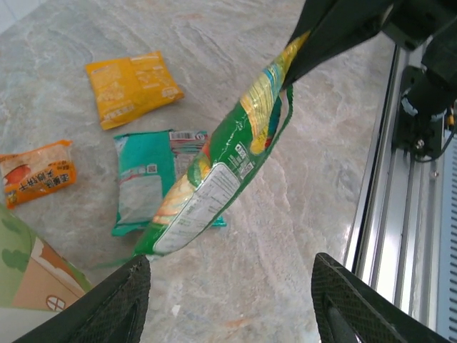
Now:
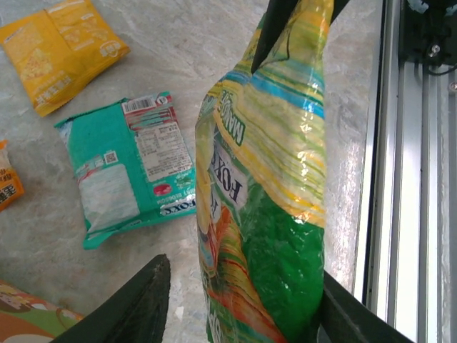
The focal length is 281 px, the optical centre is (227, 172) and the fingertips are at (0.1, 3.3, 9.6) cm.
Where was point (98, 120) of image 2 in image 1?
[148, 139]
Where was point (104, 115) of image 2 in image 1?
[154, 137]
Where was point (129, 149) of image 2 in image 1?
[167, 166]
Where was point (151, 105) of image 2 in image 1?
[191, 138]
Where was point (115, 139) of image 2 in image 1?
[158, 156]
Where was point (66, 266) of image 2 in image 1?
[89, 249]
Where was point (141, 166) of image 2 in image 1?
[173, 181]
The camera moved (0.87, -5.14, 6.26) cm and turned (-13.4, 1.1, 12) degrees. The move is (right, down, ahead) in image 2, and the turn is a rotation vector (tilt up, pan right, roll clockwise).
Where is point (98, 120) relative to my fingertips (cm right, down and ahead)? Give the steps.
In image 1: (148, 139)
Lens distortion: small
Corrected for the turn = (148, 139) rotated by (13.4, -1.1, -12) degrees = (125, 89)
Shift in y = 89 - 120 = -31 px
Pixels from centre = 89 - 172 = -83 px
Depth = (focal length * move down - pixels from centre * move ahead) / shift = (281 * (-5.14) - (-83) * 6.26) / (-31) = (-1444.34 - (-519.58)) / (-31) = -924.76 / (-31) = 29.8 cm
Right of the camera ~ -13.8 cm
Down from the camera ~ -5.6 cm
Offset = (right, down, depth) - fingertips = (-13.8, -5.6, 29.8) - (0.1, 3.3, 9.6) = (-13.9, -8.9, 20.2) cm
Between the fingers? no
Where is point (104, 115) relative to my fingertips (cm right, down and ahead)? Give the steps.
In image 1: (154, 137)
Lens distortion: small
Corrected for the turn = (154, 137) rotated by (13.4, -1.1, -12) degrees = (131, 85)
Shift in y = 85 - 115 = -30 px
Pixels from centre = 85 - 172 = -87 px
Depth = (focal length * move down - pixels from centre * move ahead) / shift = (281 * (-5.14) - (-87) * 6.26) / (-30) = (-1444.34 - (-544.62)) / (-30) = -899.72 / (-30) = 30.0 cm
Right of the camera ~ -13.3 cm
Down from the camera ~ -6.1 cm
Offset = (right, down, depth) - fingertips = (-13.3, -6.1, 30.0) - (0.1, 3.3, 9.6) = (-13.4, -9.4, 20.4) cm
Between the fingers? no
